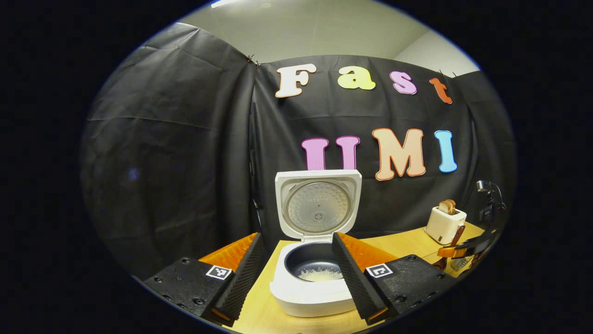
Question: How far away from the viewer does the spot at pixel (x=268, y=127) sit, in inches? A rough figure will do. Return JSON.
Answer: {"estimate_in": 32}

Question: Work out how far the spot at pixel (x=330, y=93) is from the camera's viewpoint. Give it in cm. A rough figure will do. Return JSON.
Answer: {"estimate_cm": 75}

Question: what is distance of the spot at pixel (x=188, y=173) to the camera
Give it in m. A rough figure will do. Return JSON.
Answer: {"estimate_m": 0.42}

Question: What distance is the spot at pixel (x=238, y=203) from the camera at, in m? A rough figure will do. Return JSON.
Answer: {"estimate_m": 0.68}

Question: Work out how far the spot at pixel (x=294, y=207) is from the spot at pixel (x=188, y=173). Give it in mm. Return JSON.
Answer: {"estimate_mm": 384}

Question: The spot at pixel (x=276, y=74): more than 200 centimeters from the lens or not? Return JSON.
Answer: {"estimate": false}

